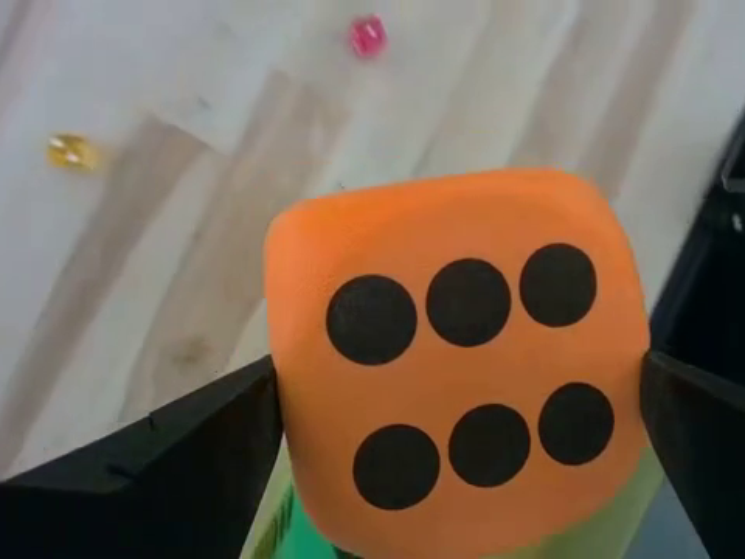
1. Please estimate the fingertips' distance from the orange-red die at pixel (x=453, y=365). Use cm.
1.4 cm
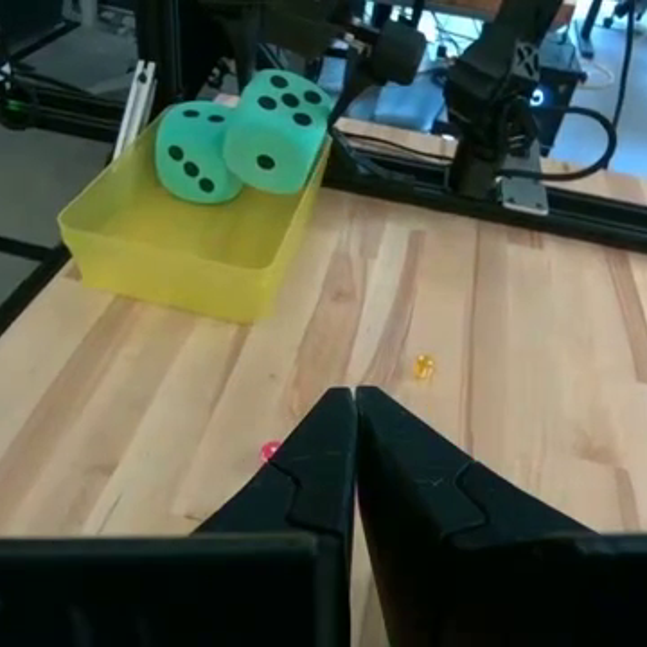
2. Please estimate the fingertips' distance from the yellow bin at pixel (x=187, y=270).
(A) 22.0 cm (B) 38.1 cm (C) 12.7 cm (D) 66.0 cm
B
